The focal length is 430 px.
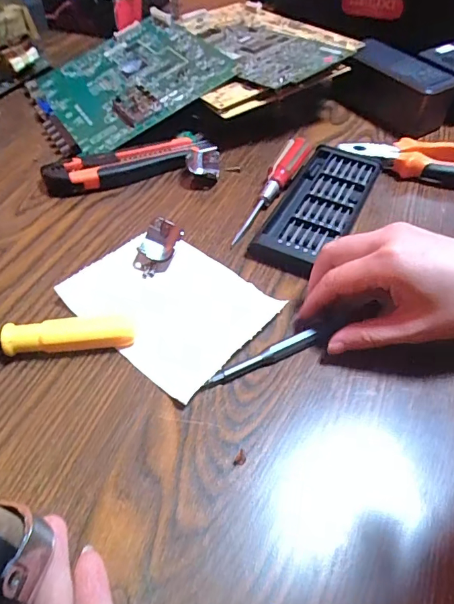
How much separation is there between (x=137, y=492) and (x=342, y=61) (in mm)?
443

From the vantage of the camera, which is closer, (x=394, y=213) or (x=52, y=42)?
(x=394, y=213)

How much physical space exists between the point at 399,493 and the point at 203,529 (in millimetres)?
109

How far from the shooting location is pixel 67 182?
0.380 meters

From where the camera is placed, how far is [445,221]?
388 mm

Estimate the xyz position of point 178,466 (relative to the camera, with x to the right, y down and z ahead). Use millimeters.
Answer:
(-27, 92, 236)

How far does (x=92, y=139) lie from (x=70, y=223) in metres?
0.112

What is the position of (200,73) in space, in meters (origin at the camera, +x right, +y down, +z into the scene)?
(-0.027, -0.233, 0.458)

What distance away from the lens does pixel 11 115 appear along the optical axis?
1.585 feet

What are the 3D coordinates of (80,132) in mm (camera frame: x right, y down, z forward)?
(-145, -168, 443)

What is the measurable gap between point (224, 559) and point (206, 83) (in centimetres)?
42.2

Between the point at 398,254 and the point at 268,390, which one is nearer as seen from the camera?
the point at 398,254

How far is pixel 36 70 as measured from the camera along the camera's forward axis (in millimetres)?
513

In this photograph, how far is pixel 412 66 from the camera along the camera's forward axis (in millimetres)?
468

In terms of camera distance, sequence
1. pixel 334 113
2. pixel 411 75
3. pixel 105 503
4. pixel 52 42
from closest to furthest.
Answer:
1. pixel 105 503
2. pixel 411 75
3. pixel 334 113
4. pixel 52 42

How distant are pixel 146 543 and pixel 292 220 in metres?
0.259

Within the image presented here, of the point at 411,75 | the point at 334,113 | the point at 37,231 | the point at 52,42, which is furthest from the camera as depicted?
the point at 52,42

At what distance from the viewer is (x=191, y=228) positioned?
1.207 ft

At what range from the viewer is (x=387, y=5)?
597 mm

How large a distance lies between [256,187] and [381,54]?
22.6cm

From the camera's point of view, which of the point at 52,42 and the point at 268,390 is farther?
the point at 52,42

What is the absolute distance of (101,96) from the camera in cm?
46.9

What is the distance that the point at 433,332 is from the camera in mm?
255
